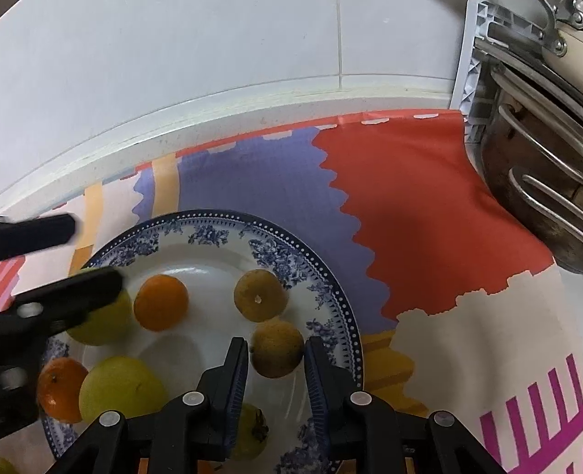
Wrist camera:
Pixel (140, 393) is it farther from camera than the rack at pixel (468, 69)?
No.
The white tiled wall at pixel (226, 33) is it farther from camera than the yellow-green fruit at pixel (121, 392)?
Yes.
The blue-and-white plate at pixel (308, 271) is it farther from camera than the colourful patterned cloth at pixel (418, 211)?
No.
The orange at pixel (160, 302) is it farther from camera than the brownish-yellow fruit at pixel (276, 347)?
Yes.
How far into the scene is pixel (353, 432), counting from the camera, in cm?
It's about 6.4 cm away.
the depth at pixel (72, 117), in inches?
It's about 7.7 in away.
